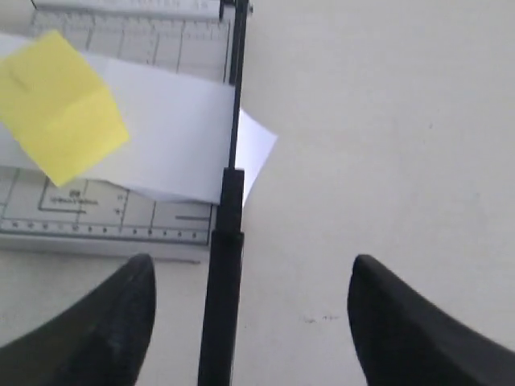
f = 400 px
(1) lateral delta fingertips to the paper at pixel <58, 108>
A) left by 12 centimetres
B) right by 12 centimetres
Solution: A)
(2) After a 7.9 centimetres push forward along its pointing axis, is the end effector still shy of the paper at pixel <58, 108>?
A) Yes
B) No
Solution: A)
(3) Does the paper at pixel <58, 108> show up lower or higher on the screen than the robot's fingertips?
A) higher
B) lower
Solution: A)
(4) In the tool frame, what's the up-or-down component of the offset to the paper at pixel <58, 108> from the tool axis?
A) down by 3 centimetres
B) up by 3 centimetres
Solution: B)
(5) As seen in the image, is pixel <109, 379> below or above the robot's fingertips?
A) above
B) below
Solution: B)
